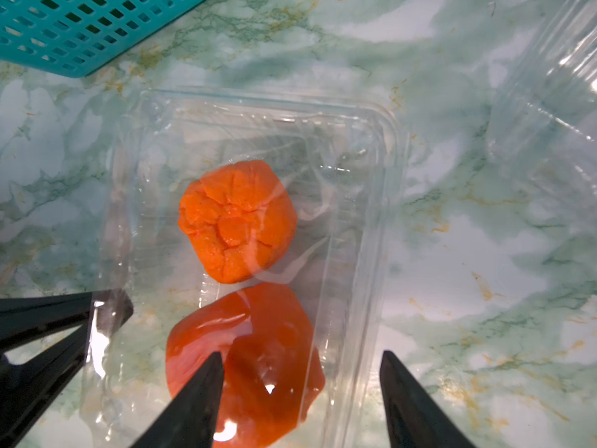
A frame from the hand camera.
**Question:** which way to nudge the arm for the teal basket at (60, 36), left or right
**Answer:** Left

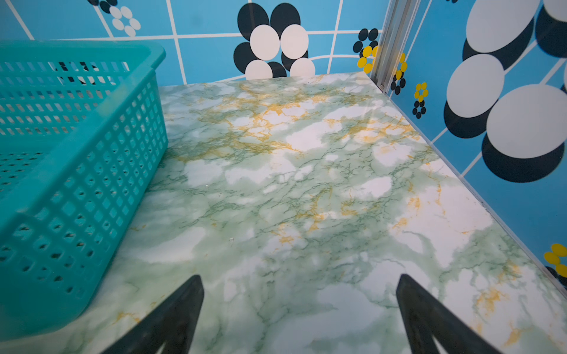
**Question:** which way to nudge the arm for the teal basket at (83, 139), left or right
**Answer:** Left

